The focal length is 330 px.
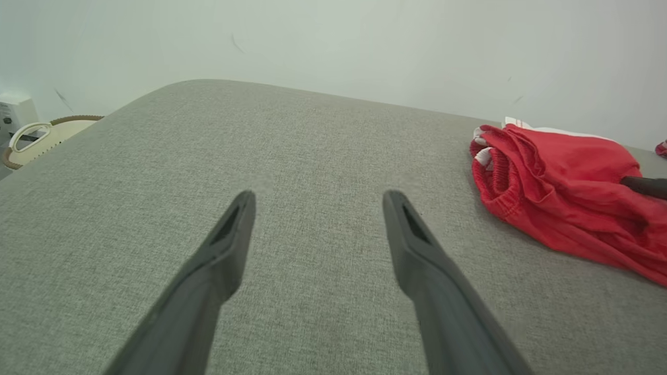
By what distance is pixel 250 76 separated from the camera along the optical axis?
23.44 inches

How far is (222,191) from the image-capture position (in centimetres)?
24.4

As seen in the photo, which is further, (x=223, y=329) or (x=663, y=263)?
(x=663, y=263)

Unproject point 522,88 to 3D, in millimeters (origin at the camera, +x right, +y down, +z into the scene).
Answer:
(329, -174, 567)

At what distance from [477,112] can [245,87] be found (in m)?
0.418

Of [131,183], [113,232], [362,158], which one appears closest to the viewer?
[113,232]

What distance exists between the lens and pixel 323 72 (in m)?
0.581

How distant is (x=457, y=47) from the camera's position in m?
0.540

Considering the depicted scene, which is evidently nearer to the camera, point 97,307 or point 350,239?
point 97,307

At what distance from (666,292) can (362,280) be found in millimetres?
210

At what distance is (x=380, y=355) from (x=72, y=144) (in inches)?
12.88

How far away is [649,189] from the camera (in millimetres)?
238

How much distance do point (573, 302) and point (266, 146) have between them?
25.5 cm

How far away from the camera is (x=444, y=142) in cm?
34.7

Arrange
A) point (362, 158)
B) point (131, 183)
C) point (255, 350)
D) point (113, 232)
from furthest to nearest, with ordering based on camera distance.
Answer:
point (362, 158) > point (131, 183) > point (113, 232) > point (255, 350)

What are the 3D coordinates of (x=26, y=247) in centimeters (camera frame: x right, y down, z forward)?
(-19.6, 3.9, 18.9)

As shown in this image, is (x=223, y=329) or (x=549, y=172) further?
(x=549, y=172)

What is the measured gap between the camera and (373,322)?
0.602 ft

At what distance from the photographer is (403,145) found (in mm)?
327

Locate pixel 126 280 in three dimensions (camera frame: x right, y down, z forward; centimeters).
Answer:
(-12.0, 5.4, 18.0)

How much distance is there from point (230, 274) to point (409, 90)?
568mm

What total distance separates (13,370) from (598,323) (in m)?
0.315

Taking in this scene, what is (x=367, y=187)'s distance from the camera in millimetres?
265
